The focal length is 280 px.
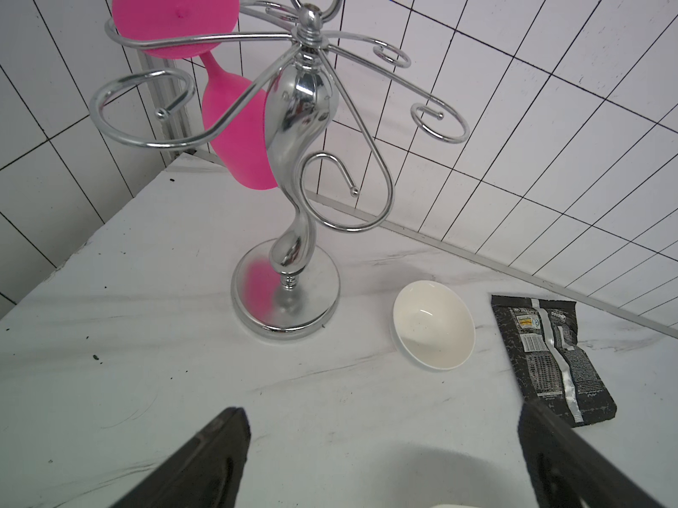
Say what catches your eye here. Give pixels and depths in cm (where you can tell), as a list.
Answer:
- pink glass [237, 131]
- chrome glass rack [293, 246]
- small white bowl [434, 325]: 40.8 cm
- black foil pouch [553, 356]: 41.5 cm

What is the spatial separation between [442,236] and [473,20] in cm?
32.7

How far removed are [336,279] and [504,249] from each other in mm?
341

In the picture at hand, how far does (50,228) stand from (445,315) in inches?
20.76

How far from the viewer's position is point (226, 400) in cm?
33.8

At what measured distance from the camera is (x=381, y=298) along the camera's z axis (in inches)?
17.39

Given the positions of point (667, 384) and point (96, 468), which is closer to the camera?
point (96, 468)

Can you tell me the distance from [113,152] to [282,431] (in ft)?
1.418

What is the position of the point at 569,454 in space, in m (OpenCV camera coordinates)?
(0.055, 0.045, 0.061)

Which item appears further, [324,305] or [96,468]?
[324,305]

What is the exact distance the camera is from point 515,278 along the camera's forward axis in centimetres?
51.7

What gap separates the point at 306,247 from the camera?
1.122 feet

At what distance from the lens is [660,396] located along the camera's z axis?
16.76 inches

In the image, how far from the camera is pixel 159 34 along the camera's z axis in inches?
7.52

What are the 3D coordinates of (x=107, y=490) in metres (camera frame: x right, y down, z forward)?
(-0.205, 0.200, 0.286)

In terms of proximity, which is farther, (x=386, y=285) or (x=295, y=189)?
(x=386, y=285)

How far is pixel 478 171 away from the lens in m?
0.433

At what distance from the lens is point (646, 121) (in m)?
0.317
